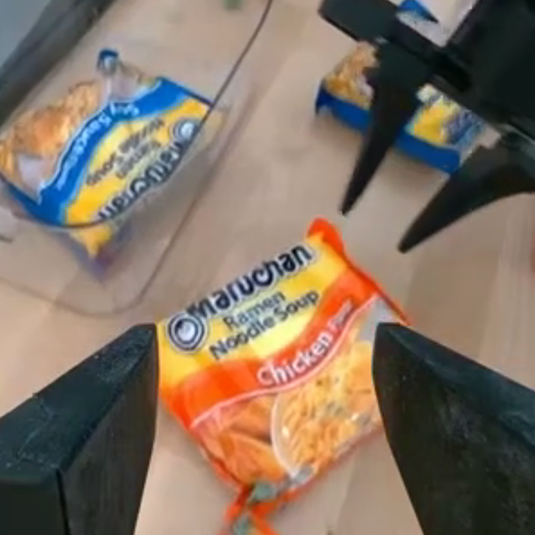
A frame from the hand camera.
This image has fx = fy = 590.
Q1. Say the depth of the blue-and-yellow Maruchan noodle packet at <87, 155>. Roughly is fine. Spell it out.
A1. Three hundred fifty-one millimetres.

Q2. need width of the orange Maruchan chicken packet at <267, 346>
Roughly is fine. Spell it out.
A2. One hundred twenty-four millimetres.

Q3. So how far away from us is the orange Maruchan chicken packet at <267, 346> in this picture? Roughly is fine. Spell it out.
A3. Two hundred ninety-one millimetres.

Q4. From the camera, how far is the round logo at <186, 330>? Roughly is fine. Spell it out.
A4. Two hundred ninety-five millimetres.

